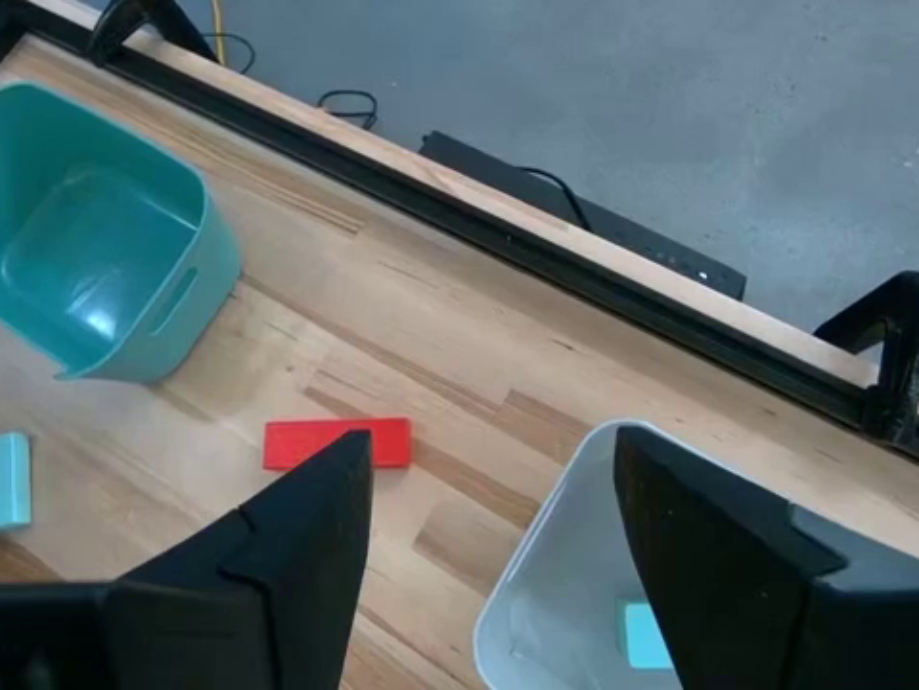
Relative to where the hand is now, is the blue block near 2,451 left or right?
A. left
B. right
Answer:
A. left
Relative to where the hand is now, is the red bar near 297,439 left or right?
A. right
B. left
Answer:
B. left
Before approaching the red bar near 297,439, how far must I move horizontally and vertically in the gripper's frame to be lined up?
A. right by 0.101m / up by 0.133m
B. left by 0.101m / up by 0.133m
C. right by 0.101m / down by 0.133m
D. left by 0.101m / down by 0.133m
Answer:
D. left by 0.101m / down by 0.133m
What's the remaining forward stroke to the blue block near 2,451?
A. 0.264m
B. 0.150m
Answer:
A. 0.264m
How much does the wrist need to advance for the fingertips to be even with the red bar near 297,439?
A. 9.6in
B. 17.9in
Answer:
A. 9.6in
